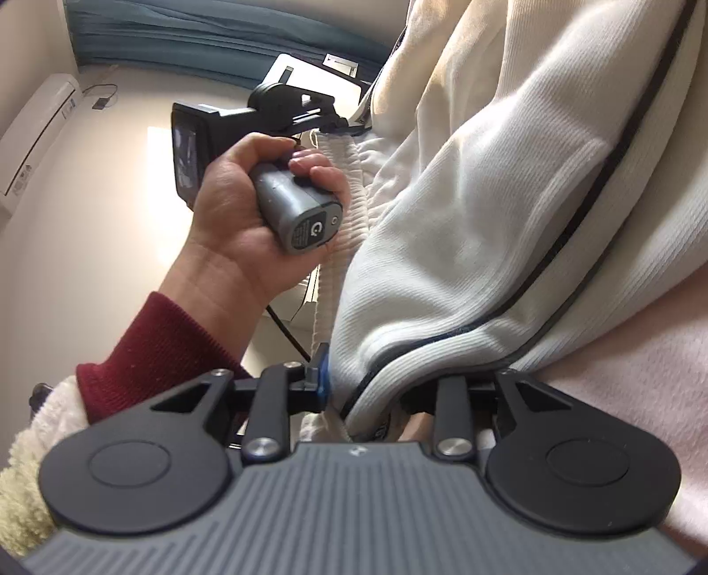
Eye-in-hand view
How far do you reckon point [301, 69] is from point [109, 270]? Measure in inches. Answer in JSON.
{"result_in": 49}
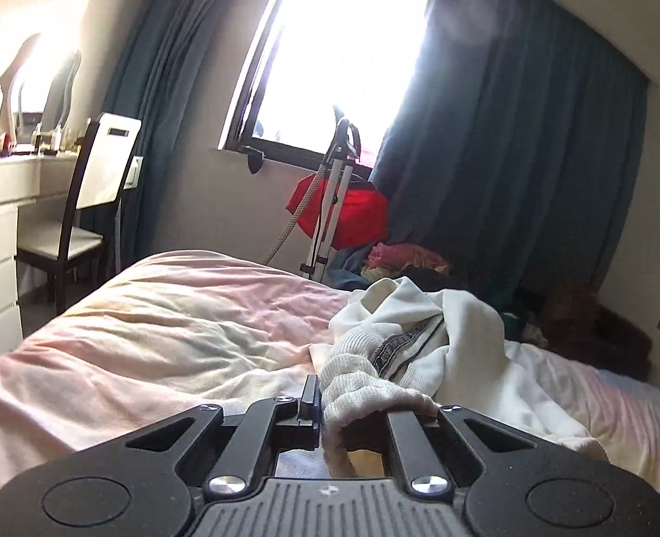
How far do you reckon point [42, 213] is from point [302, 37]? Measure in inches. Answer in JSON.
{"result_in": 65}
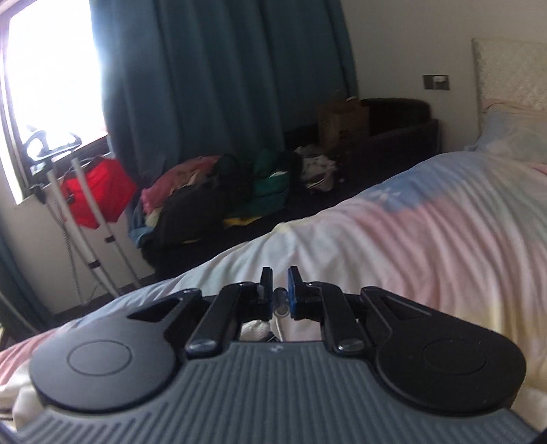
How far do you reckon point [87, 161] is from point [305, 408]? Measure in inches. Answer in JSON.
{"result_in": 48}
